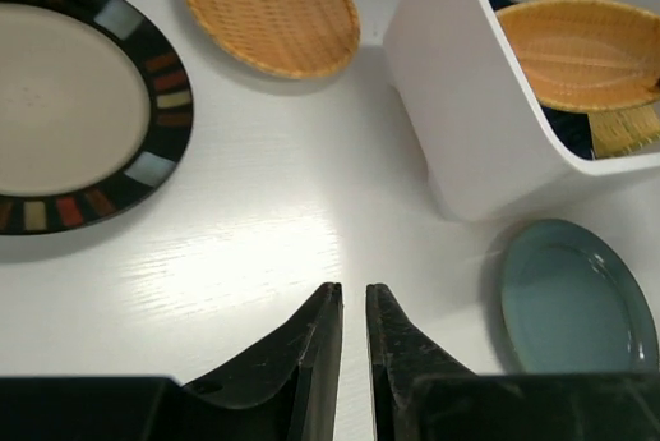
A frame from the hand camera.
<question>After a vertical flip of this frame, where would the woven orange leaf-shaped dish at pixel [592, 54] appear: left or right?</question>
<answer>right</answer>
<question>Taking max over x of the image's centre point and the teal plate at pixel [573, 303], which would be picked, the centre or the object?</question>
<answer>the object</answer>
